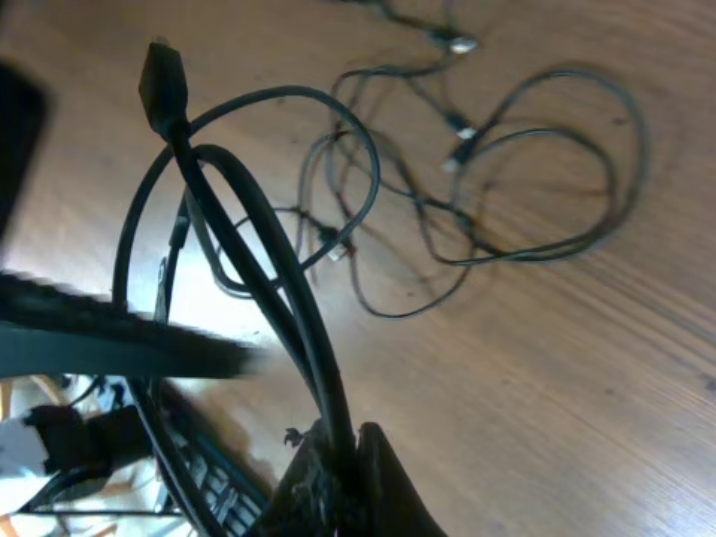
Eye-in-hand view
So how far away from us is the surface at column 416, row 333 in this picture? A rough figure will do. Answer: around 39 cm
camera to the surface at column 9, row 176 distance pls
A rough figure will do. Answer: around 12 cm
distance camera the surface at column 560, row 315
A rough figure will do. Answer: around 33 cm
what is distance of the surface at column 418, row 55 to the camera
A rough figure will do. Answer: around 37 cm
I need to know: is the surface at column 313, row 495 over 2.9 cm from the camera? Write 1 for yes and 0 for no. Answer: 1
Say the depth of the surface at column 363, row 242. A rough figure will do. Answer: around 41 cm
